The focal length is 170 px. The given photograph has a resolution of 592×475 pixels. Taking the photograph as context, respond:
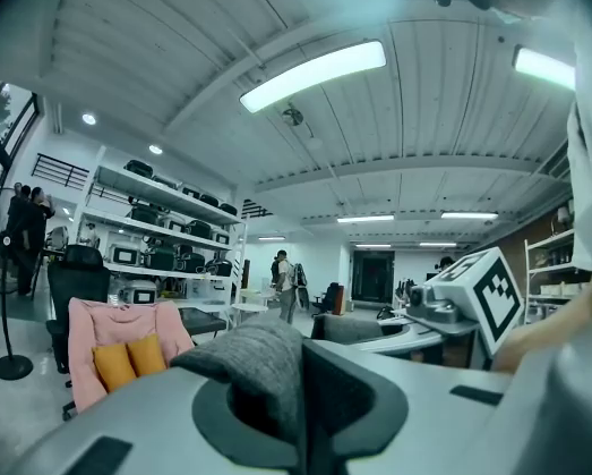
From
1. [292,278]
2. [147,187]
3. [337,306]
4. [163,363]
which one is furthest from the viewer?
[337,306]

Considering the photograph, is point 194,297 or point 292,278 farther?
point 292,278

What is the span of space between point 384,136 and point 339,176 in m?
0.89

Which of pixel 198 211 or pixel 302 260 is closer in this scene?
pixel 198 211

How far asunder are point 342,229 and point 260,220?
8.643ft

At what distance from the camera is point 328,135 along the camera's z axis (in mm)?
2076

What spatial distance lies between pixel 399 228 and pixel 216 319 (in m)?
5.36

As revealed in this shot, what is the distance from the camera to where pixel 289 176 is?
121.63 inches

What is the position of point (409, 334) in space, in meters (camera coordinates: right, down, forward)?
(0.095, 0.079, 0.113)

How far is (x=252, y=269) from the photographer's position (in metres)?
5.81

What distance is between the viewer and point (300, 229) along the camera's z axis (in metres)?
5.47

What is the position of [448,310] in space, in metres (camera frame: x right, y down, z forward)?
(0.129, 0.058, 0.107)

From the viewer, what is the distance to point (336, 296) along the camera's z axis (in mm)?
4770

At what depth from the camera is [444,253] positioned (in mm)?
4765

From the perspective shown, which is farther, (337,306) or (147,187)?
(337,306)

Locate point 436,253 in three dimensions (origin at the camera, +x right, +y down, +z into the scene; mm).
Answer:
(4789, 438, 4871)

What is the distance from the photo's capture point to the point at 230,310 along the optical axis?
2217mm

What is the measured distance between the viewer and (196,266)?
1.95m

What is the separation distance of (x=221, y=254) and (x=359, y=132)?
2703 millimetres

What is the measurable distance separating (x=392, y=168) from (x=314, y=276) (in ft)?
12.78

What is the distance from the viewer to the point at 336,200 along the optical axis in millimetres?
3780

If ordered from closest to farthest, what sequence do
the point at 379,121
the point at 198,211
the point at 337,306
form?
the point at 379,121
the point at 198,211
the point at 337,306

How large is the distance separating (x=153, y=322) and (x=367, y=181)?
3.42 metres
